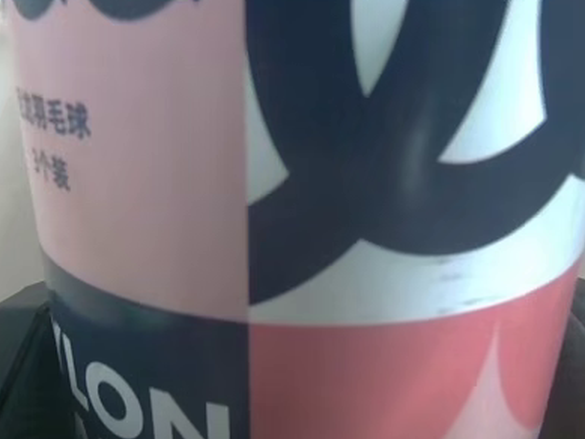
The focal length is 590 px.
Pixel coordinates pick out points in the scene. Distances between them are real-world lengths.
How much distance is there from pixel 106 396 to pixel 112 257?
0.015m

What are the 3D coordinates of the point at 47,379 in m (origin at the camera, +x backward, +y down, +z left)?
(-0.066, 0.019, 0.028)

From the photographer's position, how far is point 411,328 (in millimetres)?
52

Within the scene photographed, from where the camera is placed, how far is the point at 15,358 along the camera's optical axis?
62mm

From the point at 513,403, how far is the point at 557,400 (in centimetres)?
1.6

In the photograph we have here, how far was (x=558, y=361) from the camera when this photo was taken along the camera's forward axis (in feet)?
0.233

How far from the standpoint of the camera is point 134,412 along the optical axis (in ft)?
0.184

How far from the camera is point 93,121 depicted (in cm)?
5.2

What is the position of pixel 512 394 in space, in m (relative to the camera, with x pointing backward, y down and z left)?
(-0.059, 0.017, -0.022)

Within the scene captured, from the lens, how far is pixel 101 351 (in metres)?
0.056

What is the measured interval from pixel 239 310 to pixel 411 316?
15 millimetres

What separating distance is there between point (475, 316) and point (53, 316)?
43 millimetres

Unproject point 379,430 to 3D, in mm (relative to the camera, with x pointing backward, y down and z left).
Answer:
(-54, 19, -8)

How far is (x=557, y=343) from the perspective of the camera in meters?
0.063

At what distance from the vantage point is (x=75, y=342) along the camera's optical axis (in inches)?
2.28

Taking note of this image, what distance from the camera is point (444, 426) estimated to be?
2.18 inches
